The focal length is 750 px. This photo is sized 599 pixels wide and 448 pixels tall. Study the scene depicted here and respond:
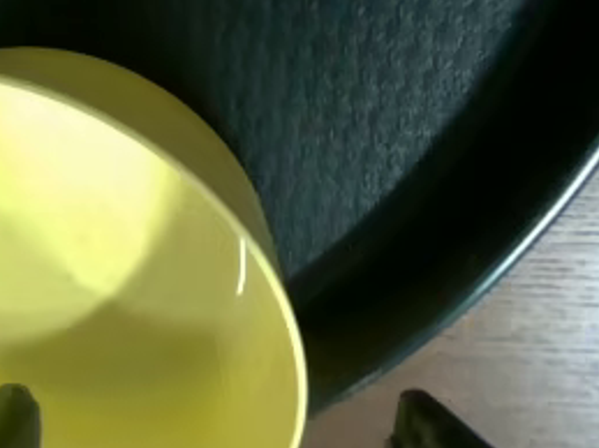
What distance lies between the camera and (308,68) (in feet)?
0.513

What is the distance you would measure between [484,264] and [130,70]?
83 millimetres

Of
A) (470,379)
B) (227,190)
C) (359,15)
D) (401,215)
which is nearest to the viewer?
(227,190)

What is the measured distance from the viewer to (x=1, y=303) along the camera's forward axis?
18.4 centimetres

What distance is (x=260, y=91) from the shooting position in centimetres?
16.0

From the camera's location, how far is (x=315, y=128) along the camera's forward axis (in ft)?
0.535

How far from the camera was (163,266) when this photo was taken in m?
0.181

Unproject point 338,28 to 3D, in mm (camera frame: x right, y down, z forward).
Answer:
(8, -40, 152)

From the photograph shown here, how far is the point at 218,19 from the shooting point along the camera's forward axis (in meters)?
0.152

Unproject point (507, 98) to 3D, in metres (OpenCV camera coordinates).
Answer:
(0.041, -0.026, 0.155)

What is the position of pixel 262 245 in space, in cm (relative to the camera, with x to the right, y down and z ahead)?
(-0.6, 0.3, 12.5)

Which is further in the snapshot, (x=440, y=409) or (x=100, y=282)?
(x=100, y=282)

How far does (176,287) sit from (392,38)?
78 millimetres

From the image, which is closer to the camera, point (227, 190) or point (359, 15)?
point (227, 190)

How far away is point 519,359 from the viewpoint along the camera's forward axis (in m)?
0.199

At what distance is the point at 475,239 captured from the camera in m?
0.161

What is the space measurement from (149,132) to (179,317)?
75 millimetres

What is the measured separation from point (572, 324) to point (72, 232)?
12.2cm

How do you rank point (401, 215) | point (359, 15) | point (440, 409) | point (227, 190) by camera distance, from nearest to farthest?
point (440, 409), point (227, 190), point (359, 15), point (401, 215)

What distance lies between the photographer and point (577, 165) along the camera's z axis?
0.146m

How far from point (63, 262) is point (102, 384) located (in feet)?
0.105

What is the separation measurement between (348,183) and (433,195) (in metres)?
0.018

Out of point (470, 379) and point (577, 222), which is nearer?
point (577, 222)
